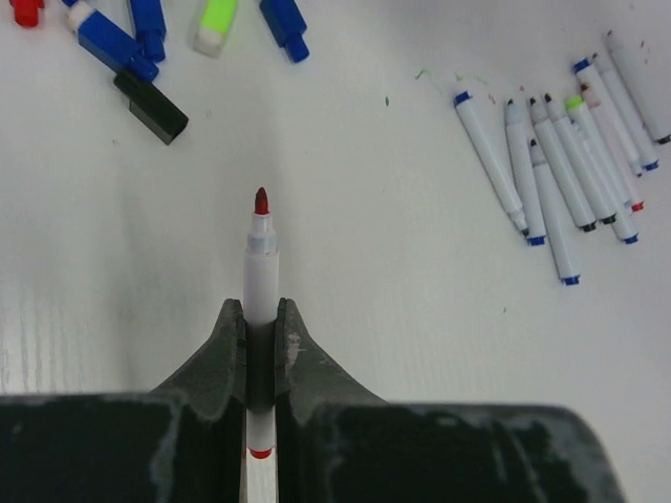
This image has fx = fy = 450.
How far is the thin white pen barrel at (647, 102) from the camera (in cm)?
30.4
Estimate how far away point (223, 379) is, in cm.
8.3
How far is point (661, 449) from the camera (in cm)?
26.9
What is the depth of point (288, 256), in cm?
20.8
